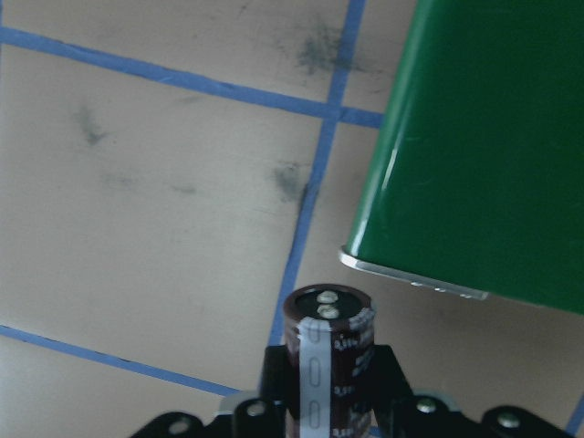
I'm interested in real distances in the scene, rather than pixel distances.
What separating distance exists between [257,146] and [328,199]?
62 mm

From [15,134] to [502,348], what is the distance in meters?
0.40

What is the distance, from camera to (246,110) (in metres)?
0.29

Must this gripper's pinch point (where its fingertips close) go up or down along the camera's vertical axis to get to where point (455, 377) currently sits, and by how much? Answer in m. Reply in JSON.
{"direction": "down", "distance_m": 0.065}

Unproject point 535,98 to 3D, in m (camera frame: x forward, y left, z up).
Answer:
(0.205, -0.117, 0.059)

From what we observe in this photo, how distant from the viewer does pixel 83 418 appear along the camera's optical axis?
37.7 cm

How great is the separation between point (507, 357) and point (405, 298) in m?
0.09

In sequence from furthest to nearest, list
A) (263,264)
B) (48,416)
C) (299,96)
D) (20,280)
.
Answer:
(48,416) > (20,280) > (263,264) > (299,96)

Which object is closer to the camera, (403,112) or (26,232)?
(403,112)

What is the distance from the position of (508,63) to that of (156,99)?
21.9cm

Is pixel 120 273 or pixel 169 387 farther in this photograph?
pixel 169 387

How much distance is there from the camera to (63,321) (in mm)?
351

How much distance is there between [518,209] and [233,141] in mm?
183

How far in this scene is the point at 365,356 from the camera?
13.3cm

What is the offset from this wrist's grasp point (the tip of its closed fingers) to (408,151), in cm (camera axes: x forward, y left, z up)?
(5.7, -4.6, 9.3)

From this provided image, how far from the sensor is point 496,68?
20.3 centimetres

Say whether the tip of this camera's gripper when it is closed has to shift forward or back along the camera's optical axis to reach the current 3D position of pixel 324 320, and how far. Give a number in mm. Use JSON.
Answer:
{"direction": "back", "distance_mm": 33}

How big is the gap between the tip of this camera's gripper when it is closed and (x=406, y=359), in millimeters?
188

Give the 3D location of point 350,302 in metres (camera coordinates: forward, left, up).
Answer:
(0.138, -0.018, -0.028)

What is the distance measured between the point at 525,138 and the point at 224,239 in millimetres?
206

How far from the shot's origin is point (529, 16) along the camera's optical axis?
0.20m

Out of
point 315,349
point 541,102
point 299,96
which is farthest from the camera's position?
point 299,96

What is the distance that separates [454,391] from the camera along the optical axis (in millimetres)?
330

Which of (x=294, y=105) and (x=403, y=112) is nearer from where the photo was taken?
(x=403, y=112)

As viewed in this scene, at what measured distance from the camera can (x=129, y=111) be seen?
298 millimetres

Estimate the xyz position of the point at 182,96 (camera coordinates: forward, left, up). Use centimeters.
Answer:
(29.1, 7.8, 8.4)

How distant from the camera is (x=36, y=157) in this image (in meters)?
0.31
